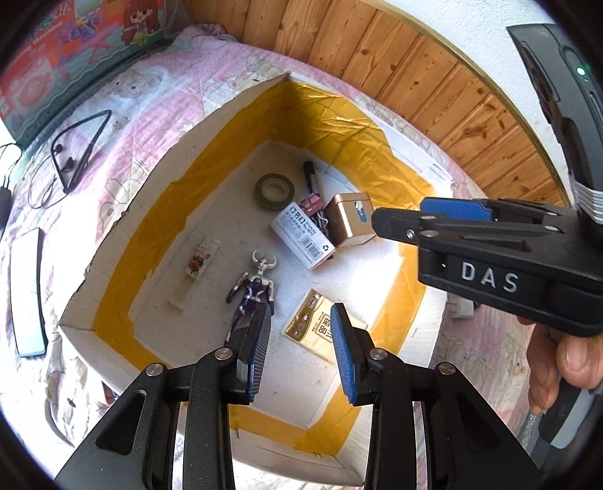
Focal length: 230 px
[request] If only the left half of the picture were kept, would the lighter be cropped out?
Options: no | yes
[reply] no
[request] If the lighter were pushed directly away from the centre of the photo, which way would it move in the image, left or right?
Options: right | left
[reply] left
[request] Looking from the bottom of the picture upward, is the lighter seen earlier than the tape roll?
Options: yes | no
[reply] yes
